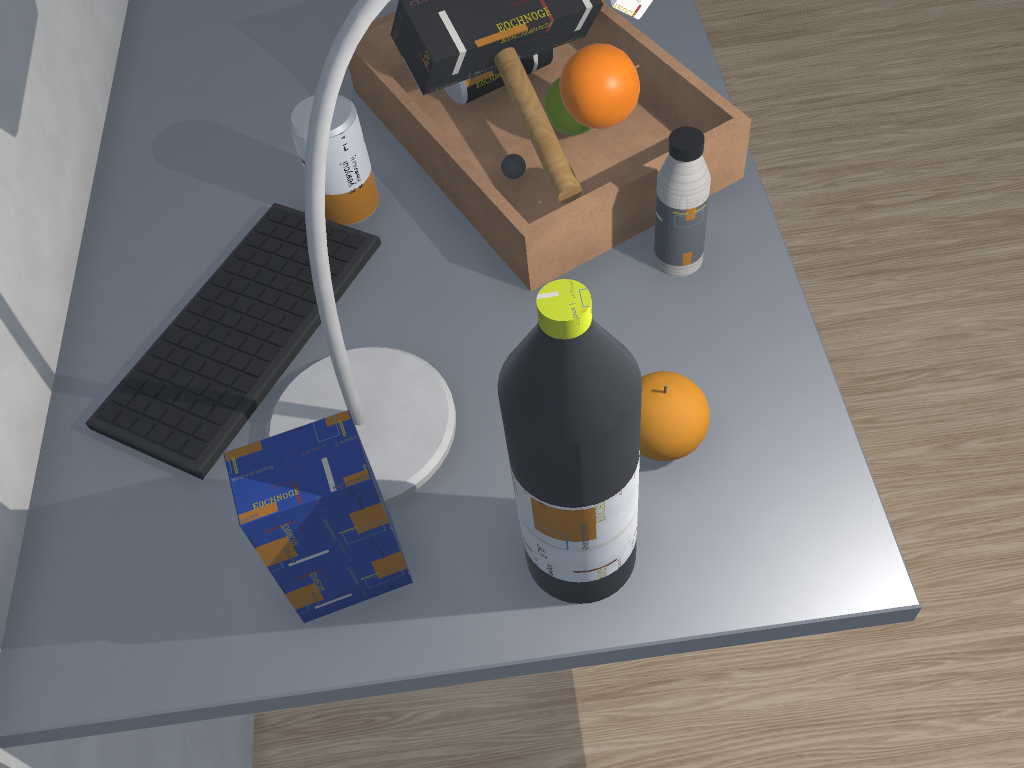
How far is it from the bottle at (682, 204) over to the keyboard at (229, 344)? [inches] -> It comes to 17.1 inches.
For the box at (317, 516) and the can at (343, 162), whose distance to the camera is larger? -> That would be the can.
What is the distance between the camera and the keyboard at (229, 344)? [inches] -> Around 36.7 inches.
Is it the surface at (744, 38) or the bottle at (682, 204) that's farther from the camera? -> The surface at (744, 38) lies farther out.
Kindly provide the distance between the can at (343, 162) and the box at (317, 516). [inches] -> Around 16.6 inches, point to point.
Please estimate how far the surface at (219, 380) lies from the surface at (509, 535). [inches] -> About 12.1 inches, straight-line.
If you measured from the camera, would the surface at (219, 380) or the surface at (621, 125) be closer? -> The surface at (219, 380) is nearer.
